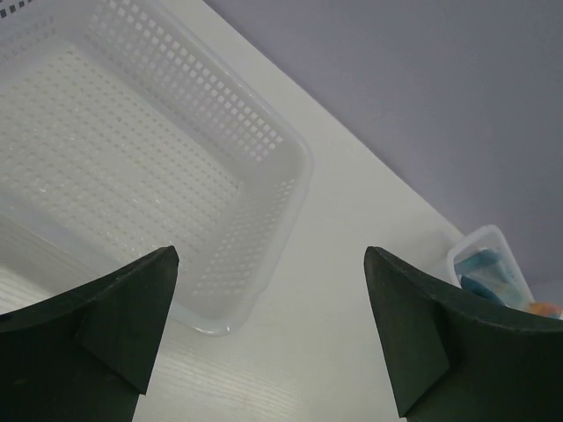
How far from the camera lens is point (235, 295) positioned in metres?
0.32

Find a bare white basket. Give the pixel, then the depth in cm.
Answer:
[290, 149], 42.7 cm

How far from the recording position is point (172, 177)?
41.9 cm

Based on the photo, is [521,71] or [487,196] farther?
[487,196]

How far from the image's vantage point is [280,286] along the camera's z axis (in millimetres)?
462

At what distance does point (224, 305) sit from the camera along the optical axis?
312 mm

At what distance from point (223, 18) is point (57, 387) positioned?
25.00 inches

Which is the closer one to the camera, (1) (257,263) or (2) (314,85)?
(1) (257,263)

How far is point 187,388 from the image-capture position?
0.35 metres

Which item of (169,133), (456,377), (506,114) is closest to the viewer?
(456,377)

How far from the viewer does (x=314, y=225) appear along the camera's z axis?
537mm

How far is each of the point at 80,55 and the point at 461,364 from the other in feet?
1.58

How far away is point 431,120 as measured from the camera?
62.3 cm

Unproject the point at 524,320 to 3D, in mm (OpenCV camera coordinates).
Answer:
(48, 21, 68)

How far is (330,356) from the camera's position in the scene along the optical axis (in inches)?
18.55

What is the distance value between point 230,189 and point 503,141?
0.50 m

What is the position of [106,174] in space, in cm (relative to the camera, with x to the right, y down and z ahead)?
(-19.4, -4.5, 37.3)

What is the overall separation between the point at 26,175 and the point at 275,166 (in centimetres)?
26.5
